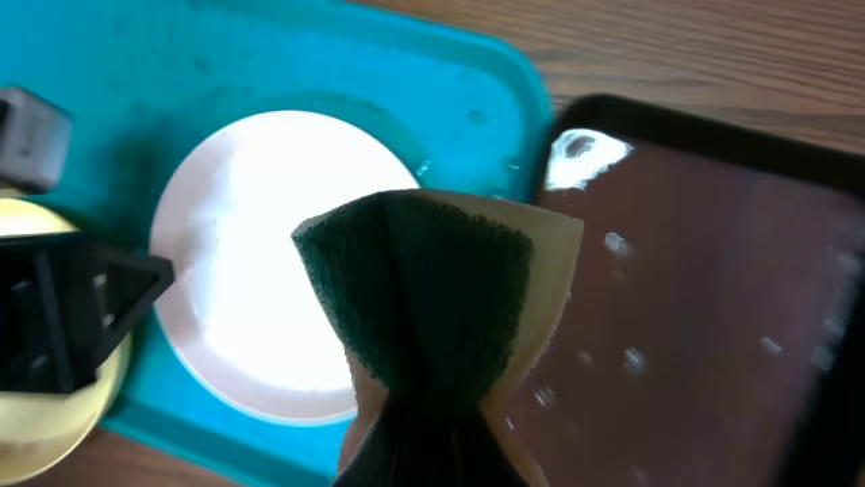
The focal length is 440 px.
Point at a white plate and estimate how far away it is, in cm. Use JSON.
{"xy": [287, 164], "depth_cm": 26.8}
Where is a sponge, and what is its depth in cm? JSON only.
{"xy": [439, 268], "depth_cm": 8.2}
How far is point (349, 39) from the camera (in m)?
0.263
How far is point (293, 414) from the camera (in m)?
0.276
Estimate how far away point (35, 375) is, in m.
0.177
